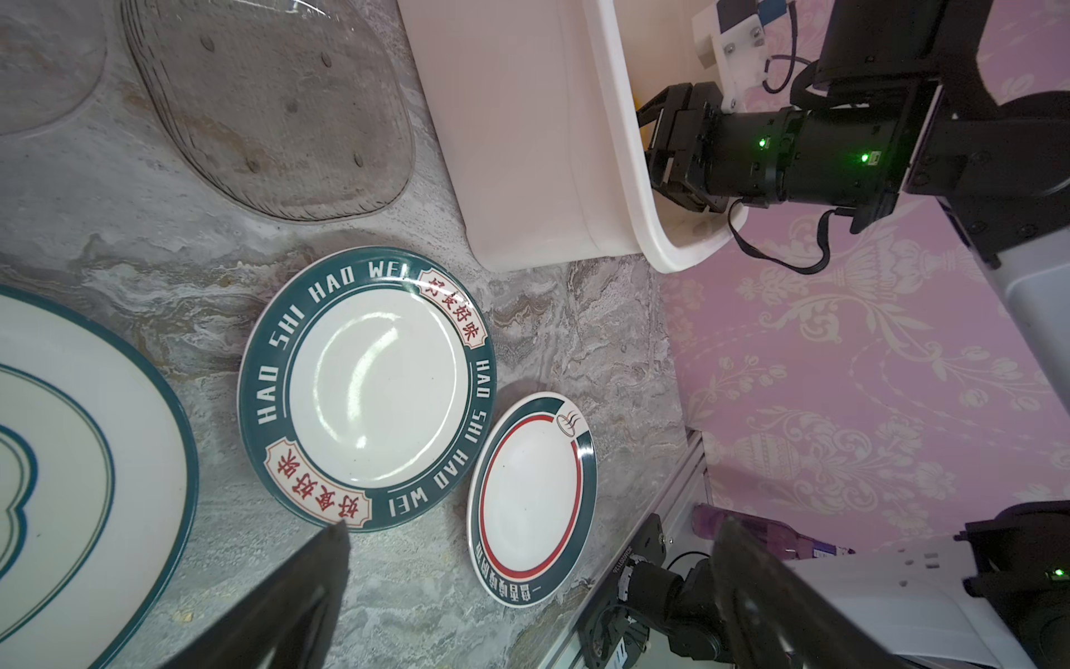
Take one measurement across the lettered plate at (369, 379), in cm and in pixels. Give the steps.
Real size ≈ 17.7 cm
Opposite edges: (242, 362), (490, 413)
Apparent size = √((490 - 242)² + (413 - 362)²) = 253 px
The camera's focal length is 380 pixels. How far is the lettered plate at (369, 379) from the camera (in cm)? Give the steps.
Distance = focal length × real size / apparent size = 380 × 17.7 / 253 = 26.6 cm
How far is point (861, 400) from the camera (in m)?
0.543
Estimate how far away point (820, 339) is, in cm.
55.7
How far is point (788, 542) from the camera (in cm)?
56.6
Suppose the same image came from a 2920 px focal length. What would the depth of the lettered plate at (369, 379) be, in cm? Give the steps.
Distance = focal length × real size / apparent size = 2920 × 17.7 / 253 = 204.3 cm
